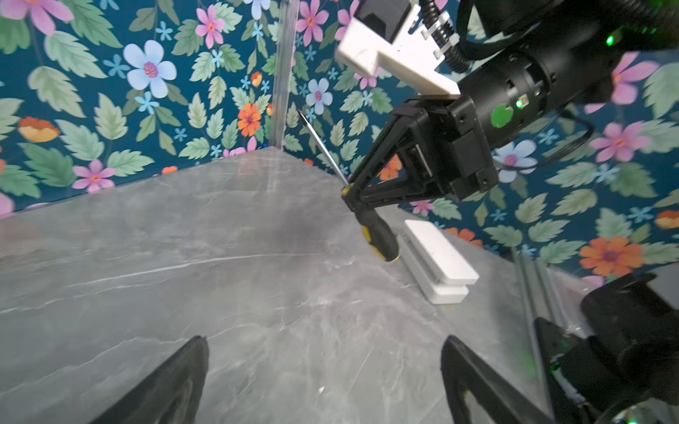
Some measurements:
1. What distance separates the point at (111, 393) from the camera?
Around 20.7 centimetres.
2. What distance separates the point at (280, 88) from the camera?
Around 70.2 centimetres.
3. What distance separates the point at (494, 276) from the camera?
Around 47.3 centimetres.
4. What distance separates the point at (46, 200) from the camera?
Around 37.9 centimetres.
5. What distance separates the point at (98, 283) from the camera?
Around 28.5 centimetres.
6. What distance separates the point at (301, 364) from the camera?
Around 26.2 centimetres.
